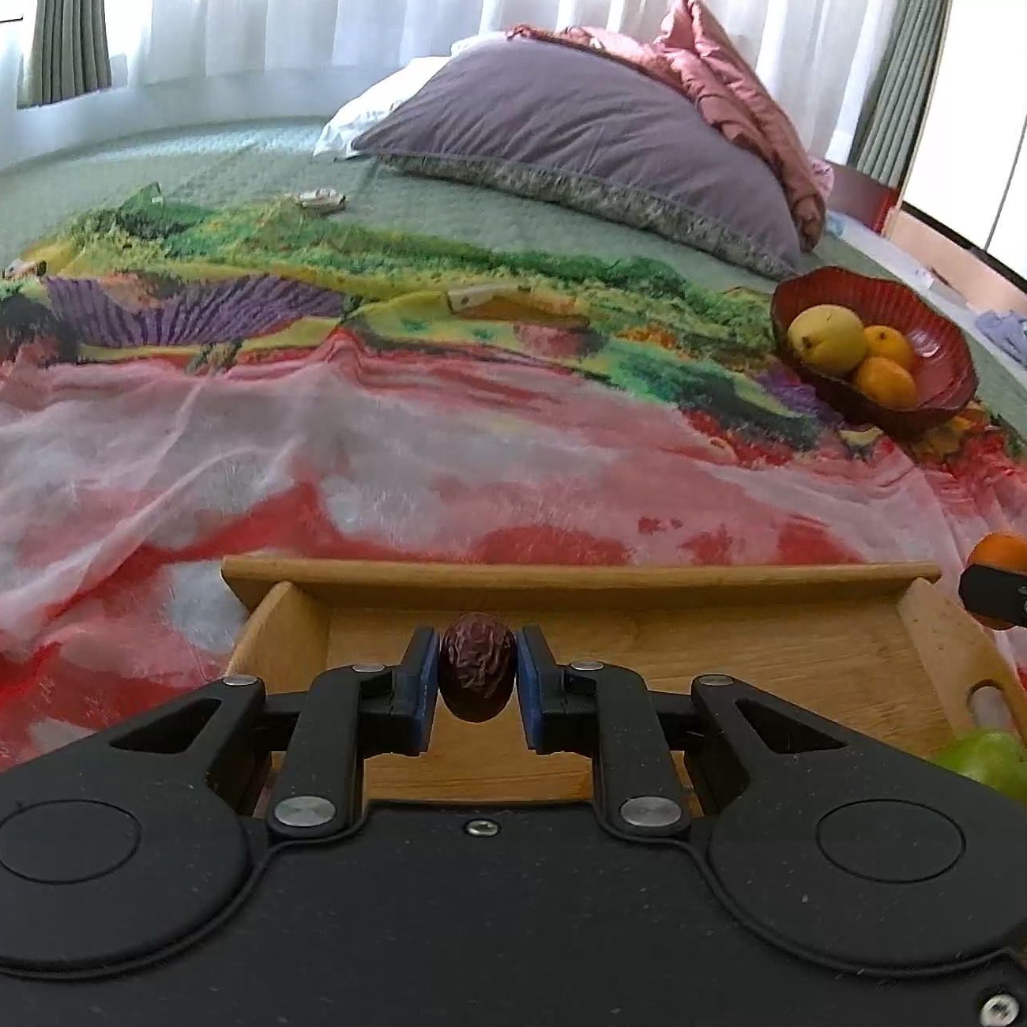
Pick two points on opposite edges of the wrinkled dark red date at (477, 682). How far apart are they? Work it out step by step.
True span ≈ 2.6 cm
Edges: (477, 613), (477, 722)
Span in the image = 722 − 613 = 109 px
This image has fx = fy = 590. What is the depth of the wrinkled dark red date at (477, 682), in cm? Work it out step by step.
Depth = focal length × true span / span in the image = 590 × 2.6 / 109 = 14.1 cm
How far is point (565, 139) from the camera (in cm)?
70.5
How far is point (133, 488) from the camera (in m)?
0.253
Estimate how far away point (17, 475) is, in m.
0.248
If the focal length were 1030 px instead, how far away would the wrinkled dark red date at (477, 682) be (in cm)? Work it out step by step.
Depth = focal length × true span / span in the image = 1030 × 2.6 / 109 = 24.6 cm
